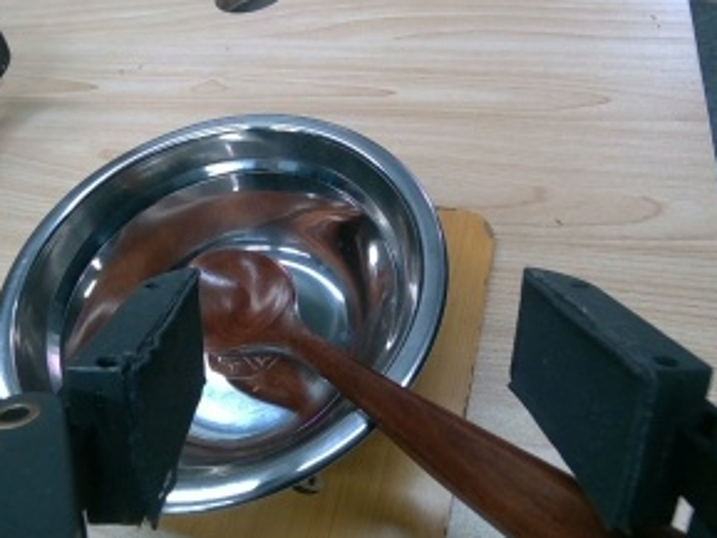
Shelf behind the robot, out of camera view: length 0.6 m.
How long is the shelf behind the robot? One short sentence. The shelf is 0.6 m long.
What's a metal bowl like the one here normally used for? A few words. Holding or mixing food
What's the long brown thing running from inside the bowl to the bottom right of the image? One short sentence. It's a wooden spoon.
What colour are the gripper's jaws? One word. Black
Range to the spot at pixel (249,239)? I'd estimate 20.2 cm.
